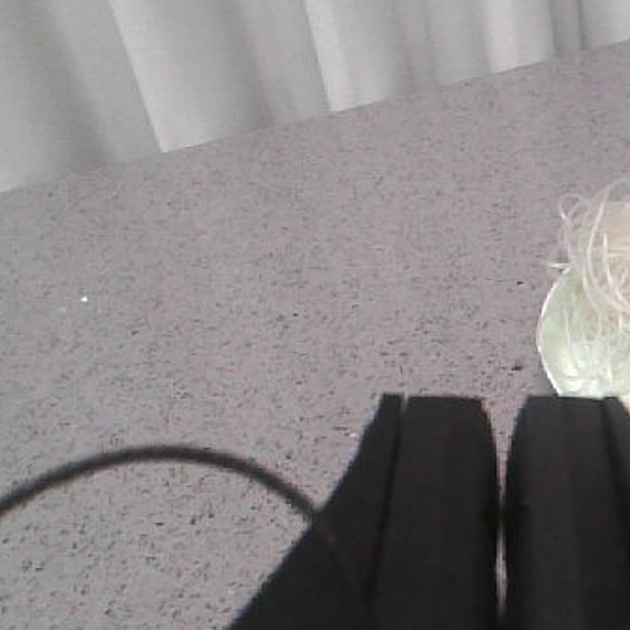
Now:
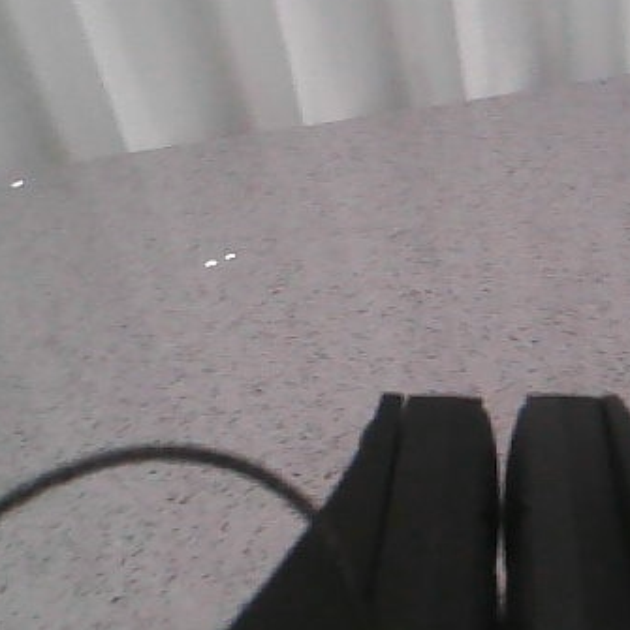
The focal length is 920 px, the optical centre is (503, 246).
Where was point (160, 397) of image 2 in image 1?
[12, 455]
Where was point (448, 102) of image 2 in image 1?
[312, 116]
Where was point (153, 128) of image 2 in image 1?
out of view
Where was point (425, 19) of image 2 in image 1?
[279, 35]
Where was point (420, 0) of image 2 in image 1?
[271, 17]
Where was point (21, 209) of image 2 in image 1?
out of view
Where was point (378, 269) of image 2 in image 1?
[243, 296]
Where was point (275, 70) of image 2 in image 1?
[126, 100]
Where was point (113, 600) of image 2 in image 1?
out of view
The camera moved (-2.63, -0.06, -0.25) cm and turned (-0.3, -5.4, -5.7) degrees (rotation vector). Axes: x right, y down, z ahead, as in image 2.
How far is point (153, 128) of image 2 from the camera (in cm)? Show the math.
Match in image 1: out of view, so can't triangulate
Depth ≈ 70.3 cm
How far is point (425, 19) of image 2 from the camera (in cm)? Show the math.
Match in image 1: (279, 35)
Lens distortion: small
Corrected for the turn = (279, 35) rotated by (0.3, 5.4, 5.7) degrees = (390, 17)
Shift in x = 390 − 425 = -35 px
Pixels from centre = 390 − 503 = -113 px
Depth = (focal length × move right − pixels from centre × move ahead) ÷ shift = (920 × (-2.63) − (-113) × (-0.25)) ÷ (-35) = (-2419.6 − 28.25) ÷ (-35) = -2447.85 ÷ (-35) = 69.9 cm
